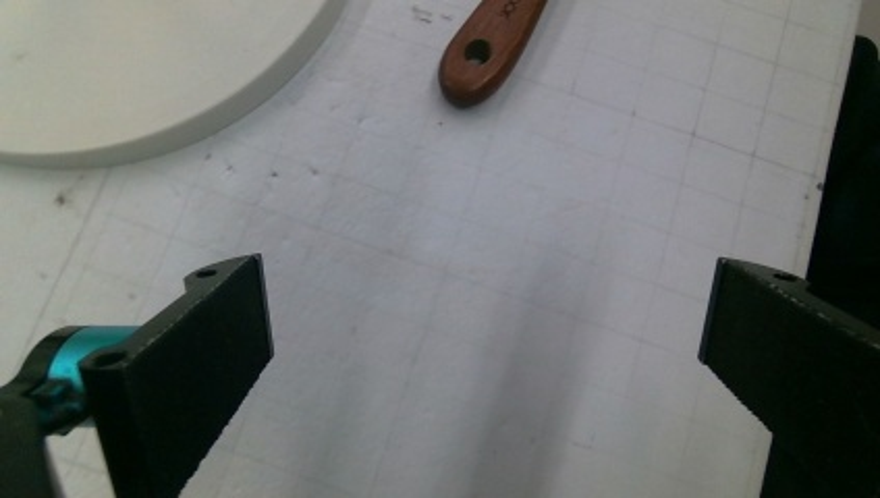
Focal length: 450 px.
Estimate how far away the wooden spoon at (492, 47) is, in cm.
16.2
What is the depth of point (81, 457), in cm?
14.0
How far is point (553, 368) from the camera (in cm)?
15.3
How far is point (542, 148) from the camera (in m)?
0.165
